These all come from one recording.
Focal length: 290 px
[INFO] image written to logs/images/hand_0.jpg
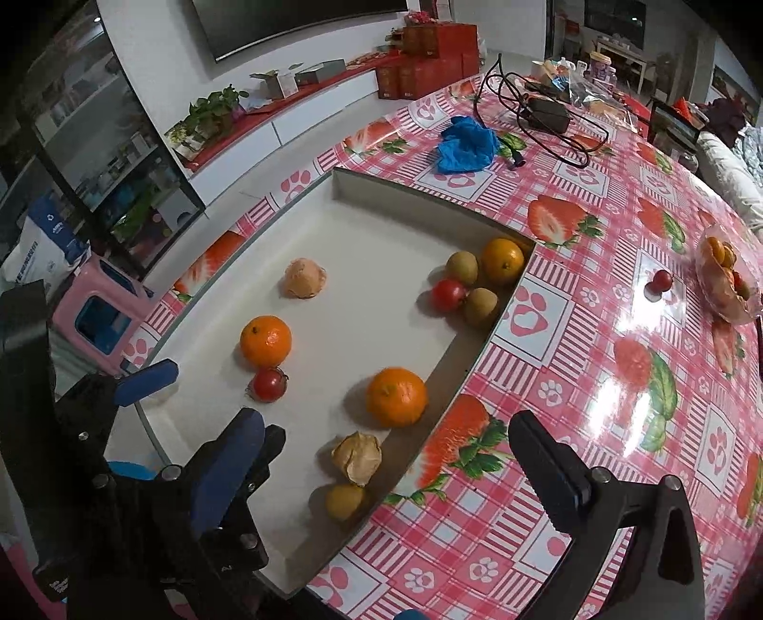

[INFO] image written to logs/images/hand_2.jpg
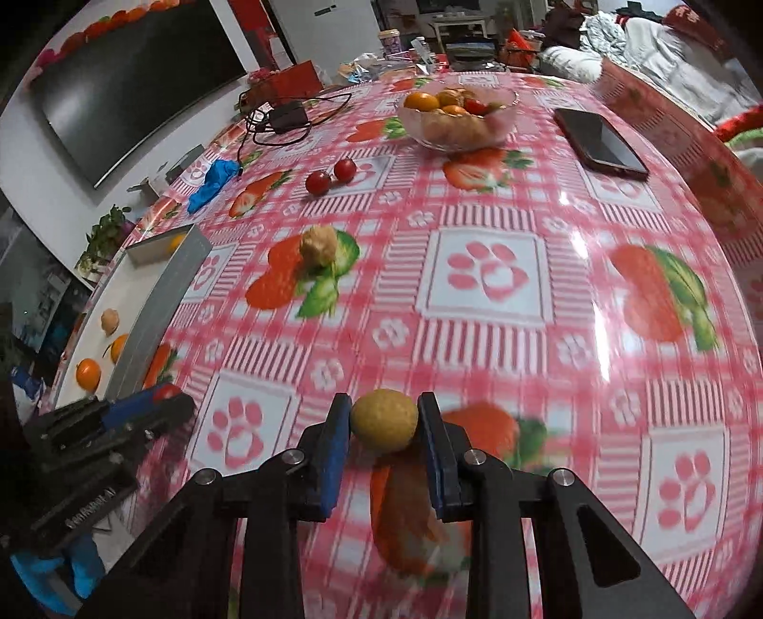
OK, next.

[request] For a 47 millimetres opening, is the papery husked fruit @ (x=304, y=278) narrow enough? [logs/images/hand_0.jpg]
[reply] Yes.
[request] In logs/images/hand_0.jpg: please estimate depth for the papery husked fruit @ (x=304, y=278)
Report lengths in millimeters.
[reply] The depth is 214 millimetres.
